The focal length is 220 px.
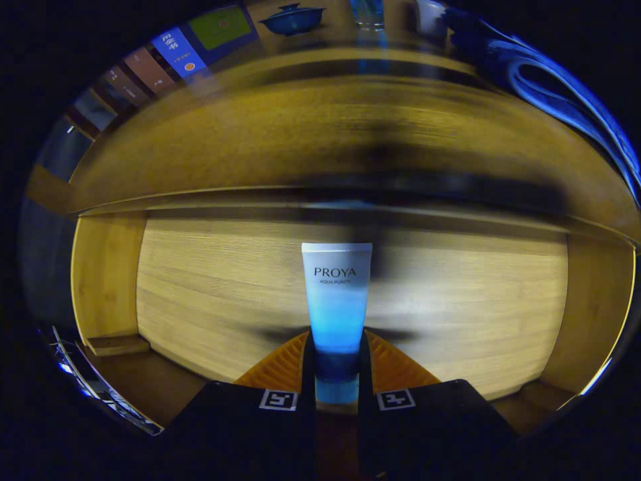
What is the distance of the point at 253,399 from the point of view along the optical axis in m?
0.06

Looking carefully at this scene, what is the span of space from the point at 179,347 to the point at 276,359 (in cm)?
16.3

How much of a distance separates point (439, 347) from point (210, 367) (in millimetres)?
211

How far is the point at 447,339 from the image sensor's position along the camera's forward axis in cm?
12.2

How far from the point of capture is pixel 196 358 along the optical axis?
0.547ft

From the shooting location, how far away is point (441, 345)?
124 millimetres

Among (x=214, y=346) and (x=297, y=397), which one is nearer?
(x=297, y=397)

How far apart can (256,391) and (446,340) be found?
0.13 m

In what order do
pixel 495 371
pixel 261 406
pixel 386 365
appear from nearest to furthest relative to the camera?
1. pixel 261 406
2. pixel 386 365
3. pixel 495 371

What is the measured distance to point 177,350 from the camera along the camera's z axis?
17.3 cm

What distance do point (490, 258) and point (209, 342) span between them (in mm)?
238

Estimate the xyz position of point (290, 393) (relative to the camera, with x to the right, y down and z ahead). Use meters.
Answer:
(-0.013, 0.065, 0.062)

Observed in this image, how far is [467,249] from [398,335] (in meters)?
0.08

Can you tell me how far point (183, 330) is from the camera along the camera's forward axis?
16.7cm

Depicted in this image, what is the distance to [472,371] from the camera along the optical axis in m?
0.12

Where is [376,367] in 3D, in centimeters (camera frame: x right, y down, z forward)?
(2.6, 7.0, 8.7)

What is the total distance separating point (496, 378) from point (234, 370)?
9.66 inches

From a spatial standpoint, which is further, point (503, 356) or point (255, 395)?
point (503, 356)

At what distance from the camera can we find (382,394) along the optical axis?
58mm

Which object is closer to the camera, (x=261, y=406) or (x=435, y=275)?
(x=261, y=406)

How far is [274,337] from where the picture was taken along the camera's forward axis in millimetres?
145

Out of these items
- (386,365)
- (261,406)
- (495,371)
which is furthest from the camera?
(495,371)

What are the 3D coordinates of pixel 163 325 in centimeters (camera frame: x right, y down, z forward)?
(-17.5, 10.2, 17.4)
